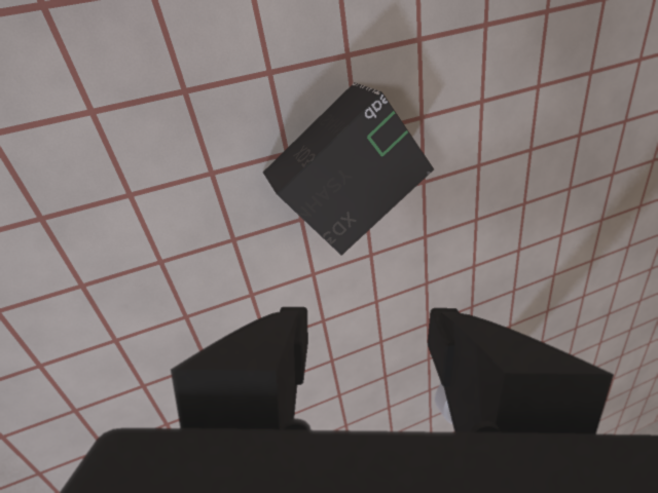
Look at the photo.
the spot at 547,138 or the box seen at 349,167 nearer to camera
The box seen at 349,167 sits closer.
Looking at this photo, what's the depth of the spot at 560,38?
29.3 cm from the camera.
Check whether the distance from the camera to the spot at 457,72 is below 17 cm.
No
Now find how far the box seen at 349,167 is from the spot at 591,262.
Somewhere around 33.9 cm.
Which one is more distant from the lens: the spot at 356,424 or the spot at 646,67?
It's the spot at 356,424.
Where along the depth axis is the spot at 182,268, counting from the camera?
The spot at 182,268 sits about 27.8 cm away.
Depth to the spot at 591,262, please.
That's 43.4 cm.
Find the real distance, not the image one, between the spot at 560,38 and the spot at 646,67.
The distance is about 10.1 cm.
